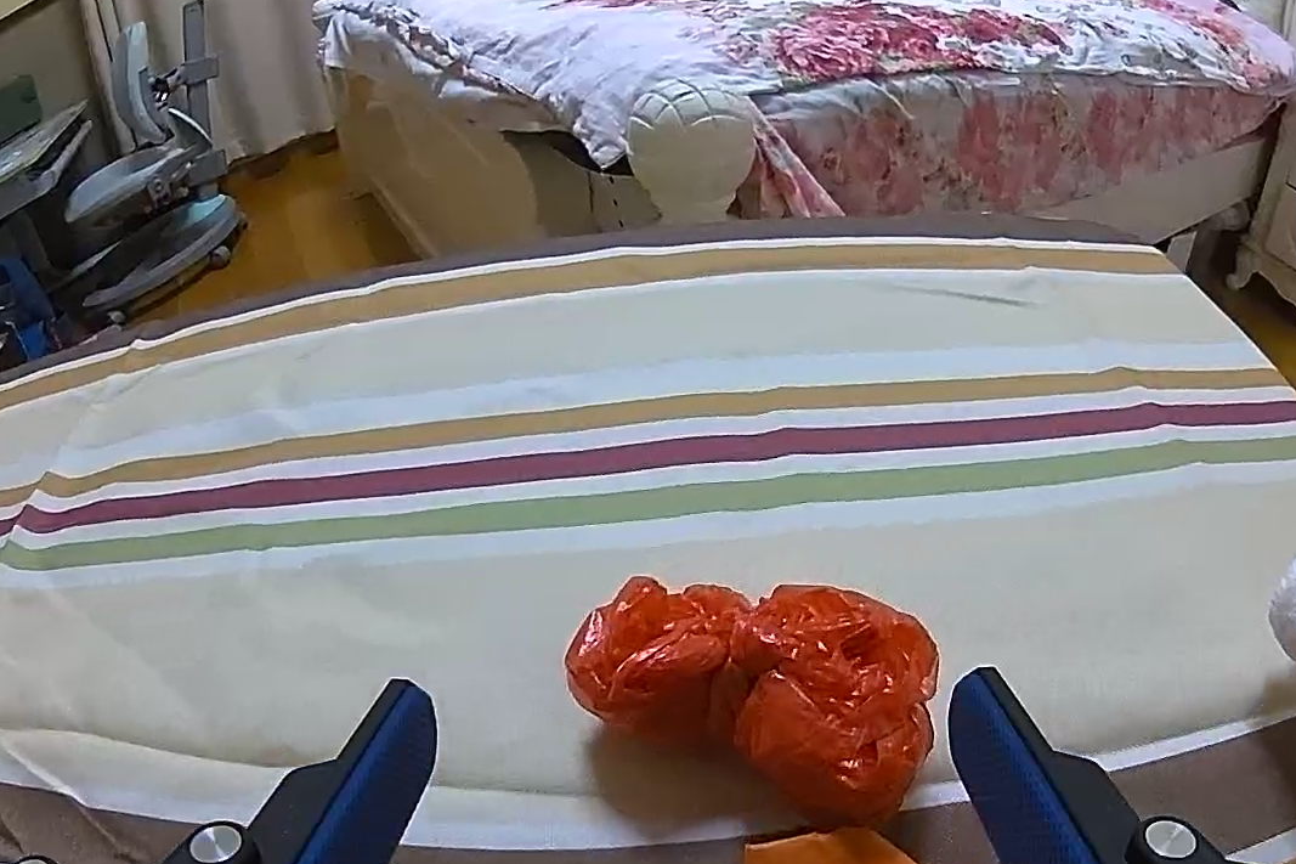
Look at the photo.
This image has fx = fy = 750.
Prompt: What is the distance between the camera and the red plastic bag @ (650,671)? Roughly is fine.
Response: 135mm.

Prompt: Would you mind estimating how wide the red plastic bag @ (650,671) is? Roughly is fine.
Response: 33mm.

